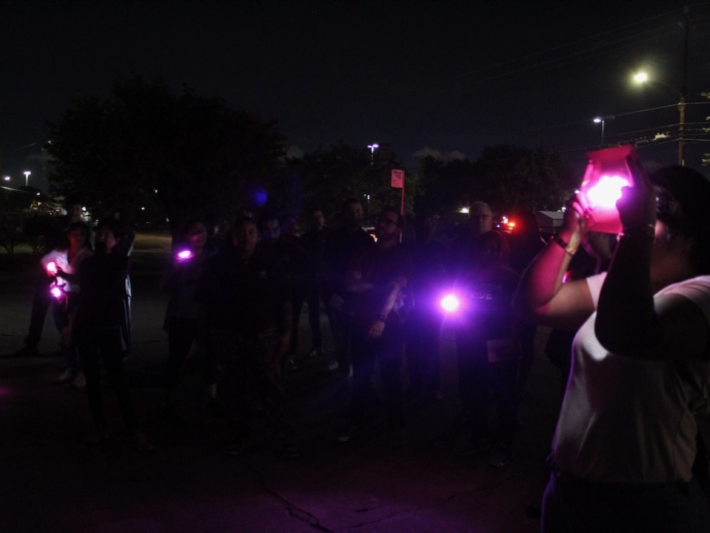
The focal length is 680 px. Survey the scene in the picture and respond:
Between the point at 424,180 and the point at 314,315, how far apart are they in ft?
227

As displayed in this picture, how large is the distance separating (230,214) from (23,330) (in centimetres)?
1658

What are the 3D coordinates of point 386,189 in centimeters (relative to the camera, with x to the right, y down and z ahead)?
(265, -653, 5810)

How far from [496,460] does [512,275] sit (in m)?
1.49

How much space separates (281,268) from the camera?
5725 millimetres

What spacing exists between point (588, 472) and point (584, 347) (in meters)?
0.35

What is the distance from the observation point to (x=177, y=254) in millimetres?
6529

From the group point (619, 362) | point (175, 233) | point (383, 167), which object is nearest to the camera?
point (619, 362)

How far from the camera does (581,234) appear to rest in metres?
2.18

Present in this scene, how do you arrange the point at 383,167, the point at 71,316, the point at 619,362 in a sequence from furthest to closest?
the point at 383,167
the point at 71,316
the point at 619,362

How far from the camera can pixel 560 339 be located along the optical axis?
4327mm

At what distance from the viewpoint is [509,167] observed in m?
63.5

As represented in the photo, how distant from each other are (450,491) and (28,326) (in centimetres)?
874

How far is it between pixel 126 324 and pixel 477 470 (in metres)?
3.28

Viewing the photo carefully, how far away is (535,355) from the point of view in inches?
375

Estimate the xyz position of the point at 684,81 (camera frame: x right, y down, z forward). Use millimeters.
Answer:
(12139, -6820, 25021)

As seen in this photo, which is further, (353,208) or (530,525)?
(353,208)

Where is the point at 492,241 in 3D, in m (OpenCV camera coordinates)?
(1.14, -0.21, 5.65)

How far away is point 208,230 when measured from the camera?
23.8ft

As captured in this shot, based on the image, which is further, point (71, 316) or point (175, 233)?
point (175, 233)

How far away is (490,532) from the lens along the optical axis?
4246 mm

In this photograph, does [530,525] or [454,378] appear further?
[454,378]

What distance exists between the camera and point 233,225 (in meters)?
5.68
